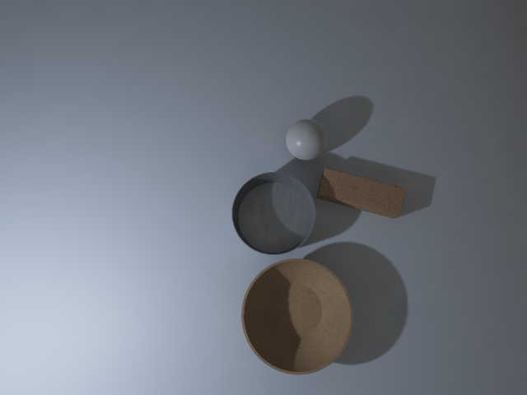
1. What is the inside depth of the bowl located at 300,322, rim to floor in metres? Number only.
0.052
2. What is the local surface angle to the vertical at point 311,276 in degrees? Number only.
38
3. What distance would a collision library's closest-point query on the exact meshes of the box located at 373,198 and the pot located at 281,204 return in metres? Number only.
0.015
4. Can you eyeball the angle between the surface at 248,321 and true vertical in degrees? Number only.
25
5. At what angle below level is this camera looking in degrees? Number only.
79
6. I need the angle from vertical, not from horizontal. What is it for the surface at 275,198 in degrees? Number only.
90
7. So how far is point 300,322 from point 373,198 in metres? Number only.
0.228
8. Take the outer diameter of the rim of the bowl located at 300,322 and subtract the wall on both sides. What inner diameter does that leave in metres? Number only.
0.155
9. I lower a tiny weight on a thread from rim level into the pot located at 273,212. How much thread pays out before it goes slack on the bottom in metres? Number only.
0.050
